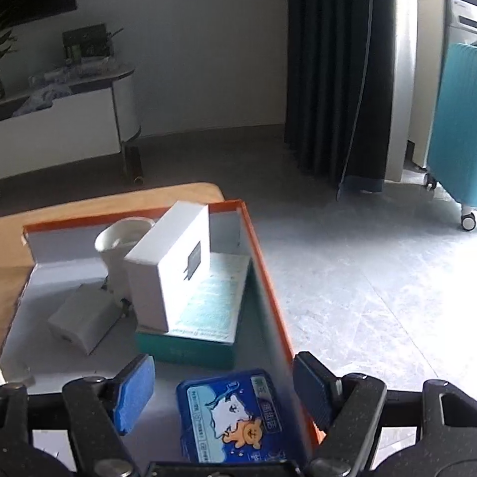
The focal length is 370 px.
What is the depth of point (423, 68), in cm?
119.3
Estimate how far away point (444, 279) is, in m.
0.895
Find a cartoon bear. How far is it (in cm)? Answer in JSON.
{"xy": [248, 431], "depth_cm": 18.4}
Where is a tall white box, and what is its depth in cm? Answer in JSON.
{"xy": [168, 262], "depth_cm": 22.0}
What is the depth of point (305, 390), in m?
0.112
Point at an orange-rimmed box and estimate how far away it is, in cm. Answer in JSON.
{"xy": [68, 260], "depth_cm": 36.1}
